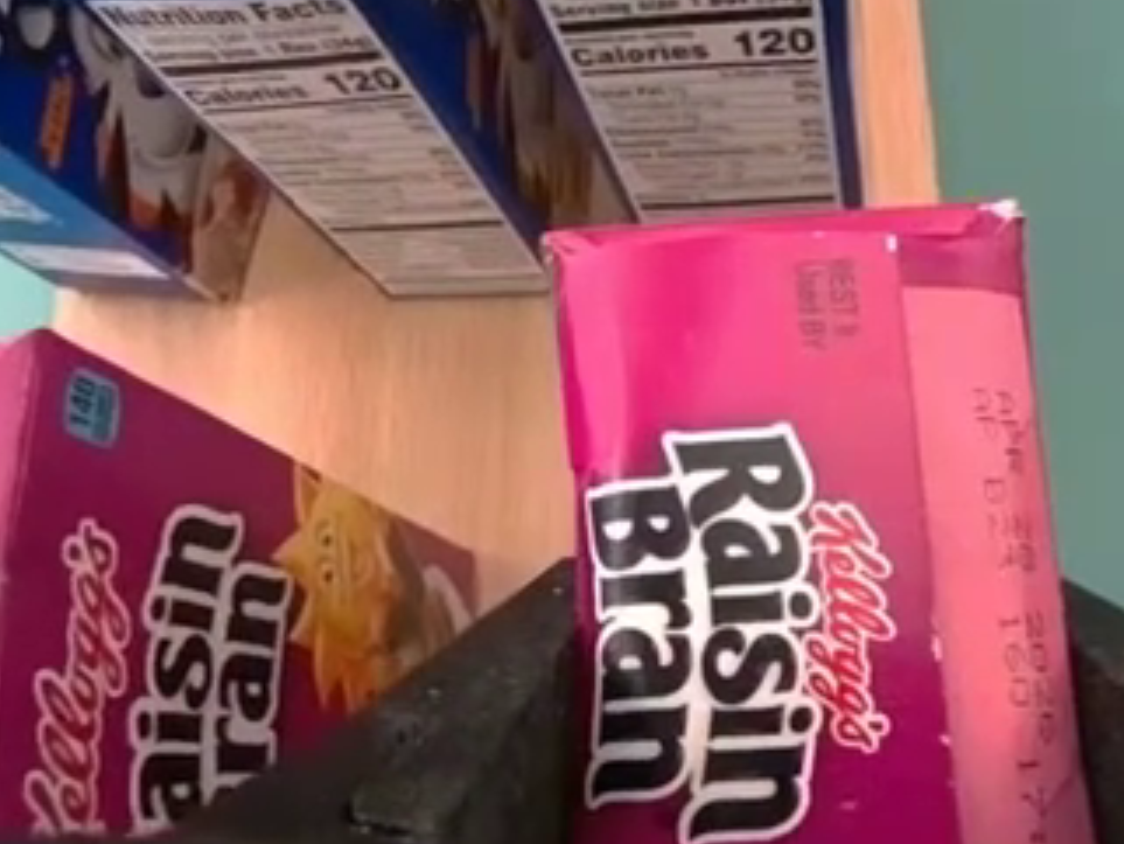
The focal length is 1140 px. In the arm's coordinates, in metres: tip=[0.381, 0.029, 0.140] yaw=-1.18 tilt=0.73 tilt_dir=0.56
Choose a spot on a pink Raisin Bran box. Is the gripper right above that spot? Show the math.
Pink Raisin Bran box: pixel (814, 642)
Where the gripper would land: (801, 609)
Error right in the picture ≈ 0.003 m
Error up in the picture ≈ -0.007 m
Picture right, in the arm's axes = (cos(yaw), sin(yaw)) = (cos(-1.18), sin(-1.18)) = (0.381, -0.925)
Picture up, in the arm's axes = (-sin(yaw), cos(yaw)) = (0.925, 0.381)
Move = error right × picture right + error up × picture up = 0.003 × (0.381, -0.925) + (-0.007) × (0.925, 0.381) = (-0.005, -0.005) m
Target = tip + move = (0.381, 0.029) + (-0.005, -0.005) = (0.376, 0.024) m
Distance to move = √((-0.005)² + (-0.005)²) = 0.007 m
Lined up (within 0.02 m)? 0.007 < 0.02, so yes
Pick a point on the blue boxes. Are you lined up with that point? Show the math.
Blue boxes: pixel (656, 12)
Where the gripper would land: (801, 609)
Error right in the picture ≈ -0.016 m
Error up in the picture ≈ 0.079 m
Picture right, in the arm's axes = (cos(yaw), sin(yaw)) = (cos(-1.18), sin(-1.18)) = (0.381, -0.925)
Picture up, in the arm's axes = (-sin(yaw), cos(yaw)) = (0.925, 0.381)
Move = error right × picture right + error up × picture up = -0.016 × (0.381, -0.925) + 0.079 × (0.925, 0.381) = (0.067, 0.045) m
Target = tip + move = (0.381, 0.029) + (0.067, 0.045) = (0.448, 0.074) m
Distance to move = √(0.067² + 0.045²) = 0.081 m
Lined up (within 0.02 m)? 0.081 ≥ 0.02, so no
